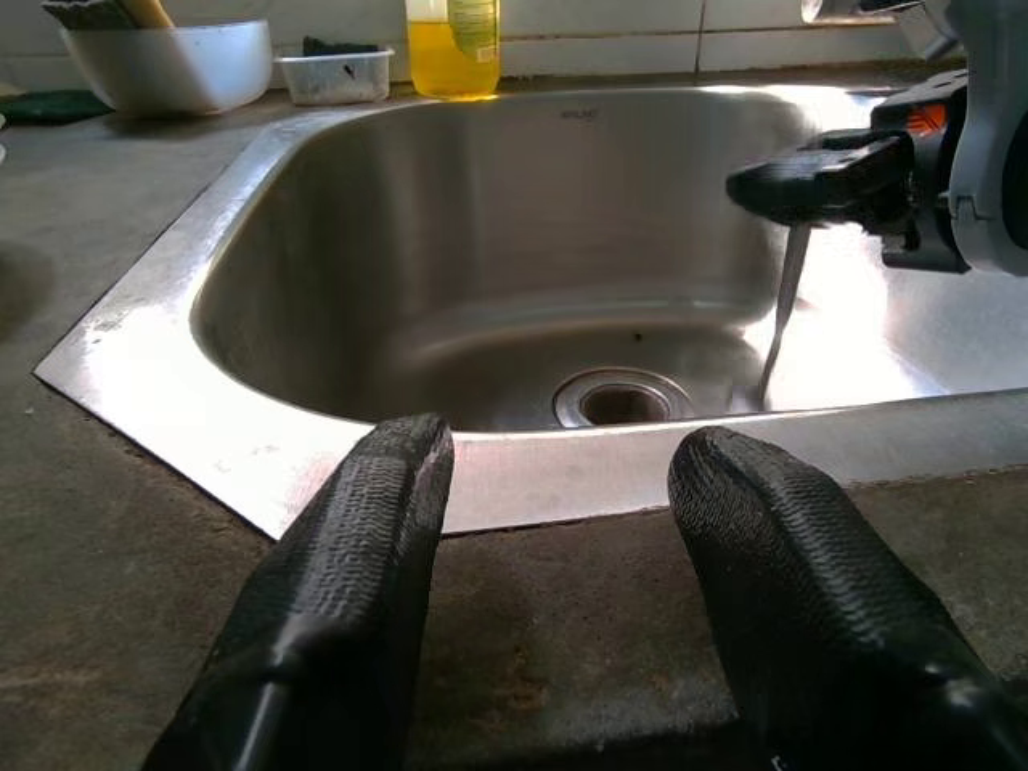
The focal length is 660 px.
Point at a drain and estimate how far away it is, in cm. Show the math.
Position in the image: (601, 397)
Endpoints: (554, 401), (685, 392)
Apparent size = √((685 - 554)² + (401 - 392)²) = 131 px
True size ≈ 10.6 cm
Depth = focal length · true size / apparent size = 660 · 10.6 / 131 = 53.4 cm
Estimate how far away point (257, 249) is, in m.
0.28
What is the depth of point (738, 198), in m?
0.25
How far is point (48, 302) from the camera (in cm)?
19.3
